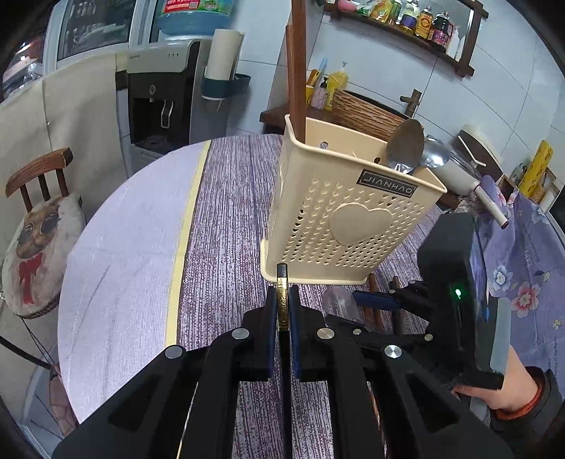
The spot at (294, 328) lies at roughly 8.2 centimetres from the camera.
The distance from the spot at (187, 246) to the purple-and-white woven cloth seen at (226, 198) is 9.9 centimetres.
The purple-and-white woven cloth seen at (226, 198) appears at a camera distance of 30.0 centimetres.
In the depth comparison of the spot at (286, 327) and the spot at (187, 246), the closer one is the spot at (286, 327).
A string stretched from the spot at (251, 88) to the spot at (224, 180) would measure 57.1 centimetres.
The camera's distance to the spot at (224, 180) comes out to 32.8 centimetres.
